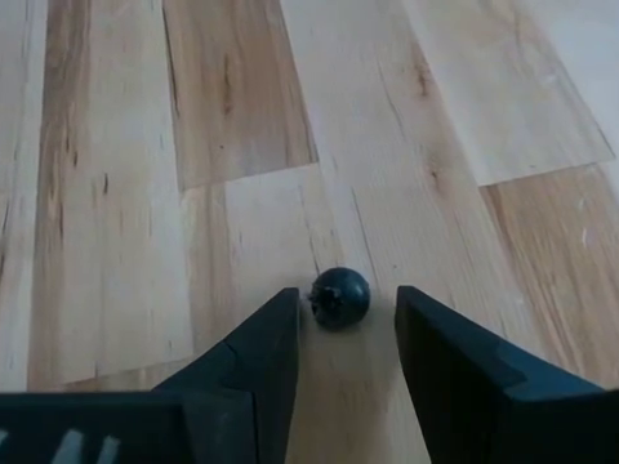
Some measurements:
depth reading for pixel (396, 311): 10.5 centimeters
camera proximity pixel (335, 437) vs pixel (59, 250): pixel (335, 437)
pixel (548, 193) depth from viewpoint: 12.4 centimeters
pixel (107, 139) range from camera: 14.0 centimeters
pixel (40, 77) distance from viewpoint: 15.2 centimeters
